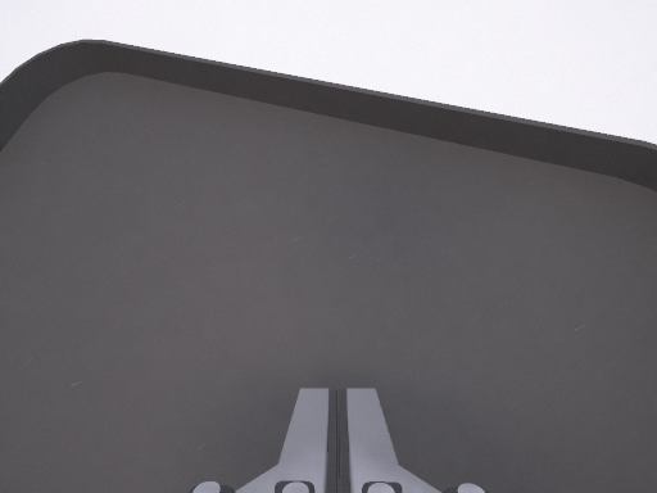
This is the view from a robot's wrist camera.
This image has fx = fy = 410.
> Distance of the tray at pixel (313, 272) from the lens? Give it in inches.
5.4 in
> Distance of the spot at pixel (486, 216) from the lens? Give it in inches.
5.3 in
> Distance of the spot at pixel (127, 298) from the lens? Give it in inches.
5.6 in
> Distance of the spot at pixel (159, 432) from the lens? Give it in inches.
4.8 in
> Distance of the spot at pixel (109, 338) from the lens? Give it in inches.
5.4 in
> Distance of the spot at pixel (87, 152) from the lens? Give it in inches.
6.8 in
